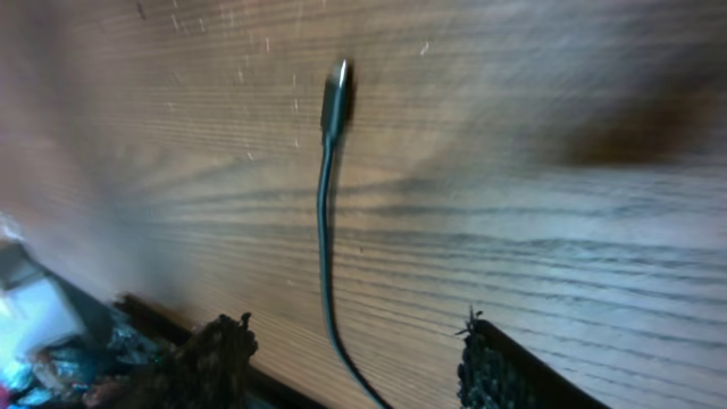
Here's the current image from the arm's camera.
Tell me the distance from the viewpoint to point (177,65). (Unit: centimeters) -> 19.5 cm
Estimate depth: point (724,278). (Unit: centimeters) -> 10.4 cm
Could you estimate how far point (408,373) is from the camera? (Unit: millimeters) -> 206 mm
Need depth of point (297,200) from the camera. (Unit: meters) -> 0.191 m
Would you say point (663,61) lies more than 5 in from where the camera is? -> No
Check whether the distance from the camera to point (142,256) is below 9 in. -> No
